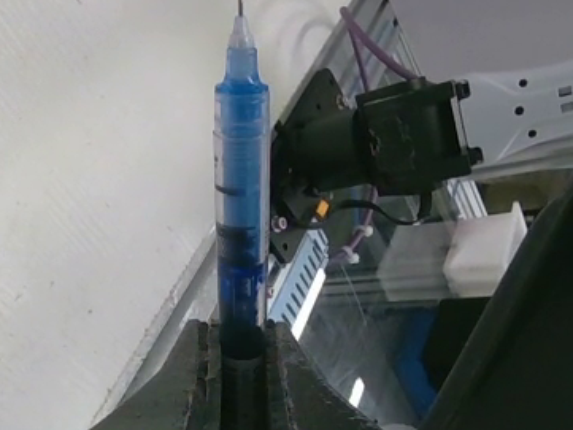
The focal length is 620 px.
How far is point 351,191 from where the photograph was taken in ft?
1.990

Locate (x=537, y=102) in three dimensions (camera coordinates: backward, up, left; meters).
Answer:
(-0.437, 0.076, -0.169)

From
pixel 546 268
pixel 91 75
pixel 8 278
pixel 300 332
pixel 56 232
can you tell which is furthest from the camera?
pixel 300 332

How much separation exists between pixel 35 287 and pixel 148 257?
0.082m

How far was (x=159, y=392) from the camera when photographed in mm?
94

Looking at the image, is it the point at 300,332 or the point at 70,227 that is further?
the point at 300,332

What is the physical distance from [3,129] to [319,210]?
295 millimetres

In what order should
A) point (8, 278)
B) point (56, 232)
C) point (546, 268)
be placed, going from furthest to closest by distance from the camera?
point (56, 232)
point (8, 278)
point (546, 268)

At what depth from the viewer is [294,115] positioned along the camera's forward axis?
538 millimetres

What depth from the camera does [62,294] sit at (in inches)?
12.94

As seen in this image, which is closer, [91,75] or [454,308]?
[91,75]

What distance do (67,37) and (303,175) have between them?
229mm

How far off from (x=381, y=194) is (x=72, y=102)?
0.241 m

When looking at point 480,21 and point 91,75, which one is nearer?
point 91,75

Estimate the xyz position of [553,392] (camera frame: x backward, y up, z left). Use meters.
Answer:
(-0.098, -0.028, -0.042)

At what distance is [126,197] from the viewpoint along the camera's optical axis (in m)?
0.376

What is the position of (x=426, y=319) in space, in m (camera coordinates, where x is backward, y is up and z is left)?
(-0.738, -0.124, -0.163)

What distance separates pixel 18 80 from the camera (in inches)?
12.82

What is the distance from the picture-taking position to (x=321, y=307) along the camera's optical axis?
1.797ft

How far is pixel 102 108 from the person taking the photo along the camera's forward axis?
1.217ft

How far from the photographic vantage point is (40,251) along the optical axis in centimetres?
32.2

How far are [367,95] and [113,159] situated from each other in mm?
204

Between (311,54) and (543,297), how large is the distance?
1.646 feet
